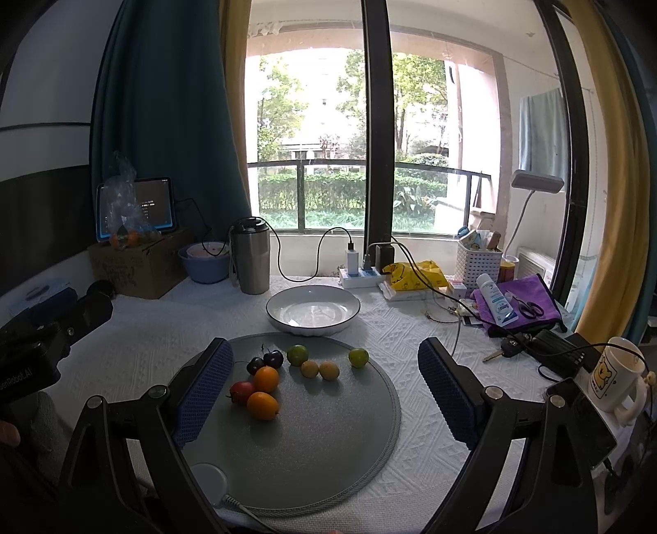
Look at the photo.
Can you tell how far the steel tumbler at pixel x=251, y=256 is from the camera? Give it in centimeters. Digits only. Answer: 54.8
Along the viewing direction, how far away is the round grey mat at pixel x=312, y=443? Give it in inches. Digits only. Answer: 9.0
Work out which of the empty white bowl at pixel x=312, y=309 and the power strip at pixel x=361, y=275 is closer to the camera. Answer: empty white bowl
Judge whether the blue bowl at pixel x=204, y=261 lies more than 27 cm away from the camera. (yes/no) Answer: yes
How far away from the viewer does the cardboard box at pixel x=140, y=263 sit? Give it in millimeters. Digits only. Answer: 476
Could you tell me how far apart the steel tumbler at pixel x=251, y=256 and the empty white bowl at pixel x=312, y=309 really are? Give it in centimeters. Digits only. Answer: 18.2
